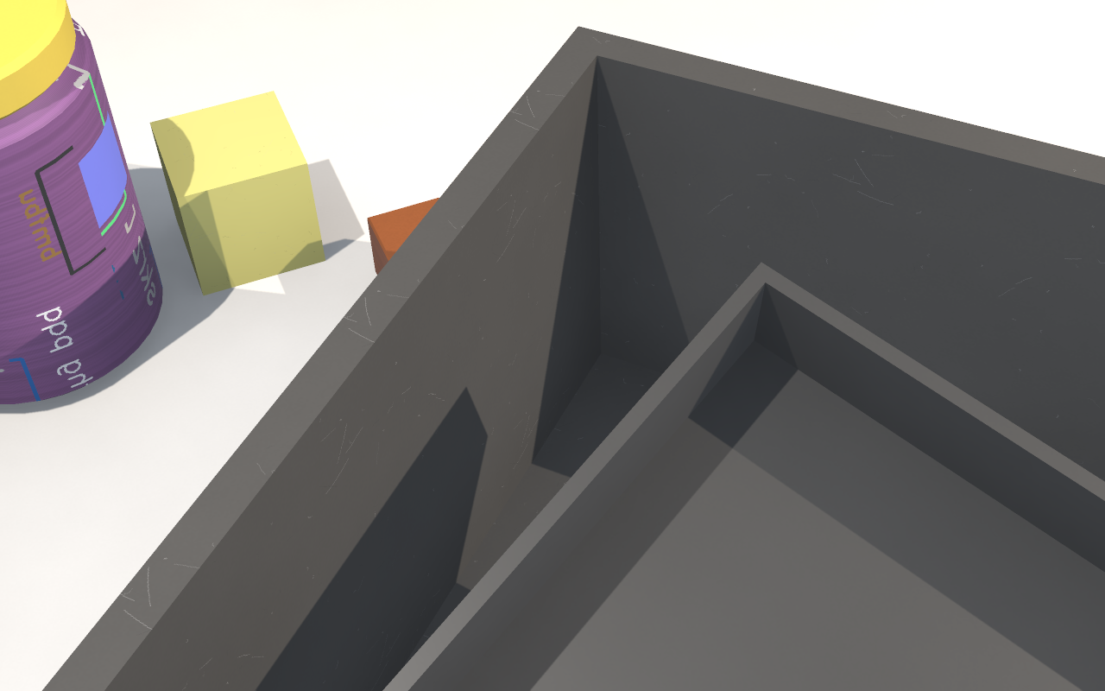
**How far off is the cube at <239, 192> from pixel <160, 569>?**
22.7 cm

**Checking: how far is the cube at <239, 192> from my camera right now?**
50.8 cm

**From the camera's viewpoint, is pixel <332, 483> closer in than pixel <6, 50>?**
yep

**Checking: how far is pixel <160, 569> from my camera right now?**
30.3 cm

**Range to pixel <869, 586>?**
35.0 cm

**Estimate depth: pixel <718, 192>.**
43.2 cm

